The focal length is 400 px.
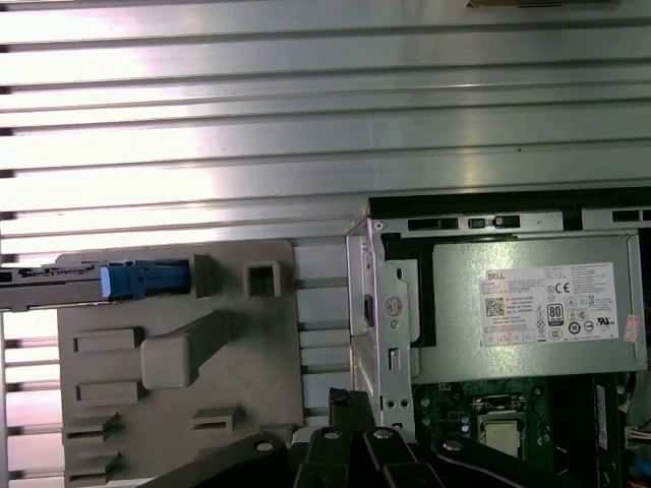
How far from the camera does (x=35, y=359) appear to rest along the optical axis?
36.9cm

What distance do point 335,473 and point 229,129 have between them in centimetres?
34.8

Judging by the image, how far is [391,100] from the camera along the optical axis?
0.39 m

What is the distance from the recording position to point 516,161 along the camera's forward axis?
0.39 meters

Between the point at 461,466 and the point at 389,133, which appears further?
the point at 389,133

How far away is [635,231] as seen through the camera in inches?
8.73

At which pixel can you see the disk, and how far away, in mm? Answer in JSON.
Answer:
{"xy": [93, 280], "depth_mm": 219}

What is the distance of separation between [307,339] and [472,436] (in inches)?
6.66

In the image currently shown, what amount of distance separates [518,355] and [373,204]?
0.12 m

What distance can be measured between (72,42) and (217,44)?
138mm

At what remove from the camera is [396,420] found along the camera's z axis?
0.20 metres

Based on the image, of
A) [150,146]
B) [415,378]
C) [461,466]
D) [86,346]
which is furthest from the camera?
[150,146]

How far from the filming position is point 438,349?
0.717 feet

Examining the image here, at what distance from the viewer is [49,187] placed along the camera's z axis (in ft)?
1.23

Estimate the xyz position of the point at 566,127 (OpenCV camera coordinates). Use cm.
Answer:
(23.4, -11.9, 38.8)

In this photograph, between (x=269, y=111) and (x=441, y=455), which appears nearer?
(x=441, y=455)

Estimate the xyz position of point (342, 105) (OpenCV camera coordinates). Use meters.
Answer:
(0.016, -0.138, 0.384)

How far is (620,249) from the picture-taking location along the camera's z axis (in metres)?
0.22
